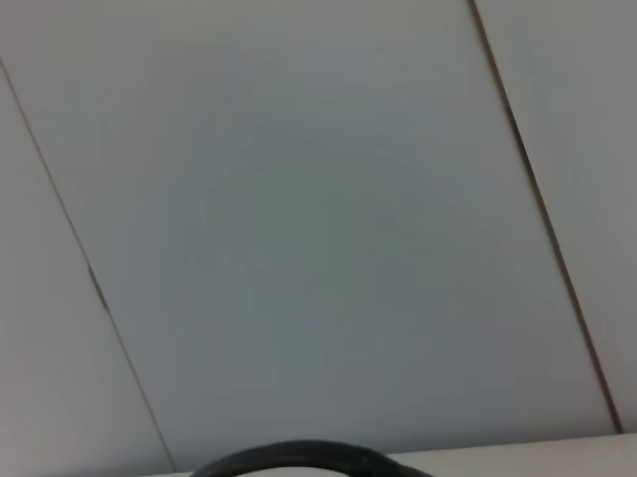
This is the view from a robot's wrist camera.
### Which is further into the scene, the surface at x=628, y=207 or the surface at x=218, y=158?
the surface at x=218, y=158

### Camera distance of the surface at x=632, y=200, in meters?
Estimated at 0.392 meters.

### The surface at x=41, y=1 vs the surface at x=438, y=227: how much deeper into the scene is the first, in meters?
Something like 0.095 meters.

### What depth does the camera see the surface at x=519, y=173 at, in meters?
Maybe 0.416 meters.

### Please report the distance between the lens and the surface at x=446, y=75. Report lengths in meters.
Close to 0.418 meters.

### Q: distance between the surface at x=519, y=173 and the surface at x=41, y=1, in meters?
roughly 0.400 meters

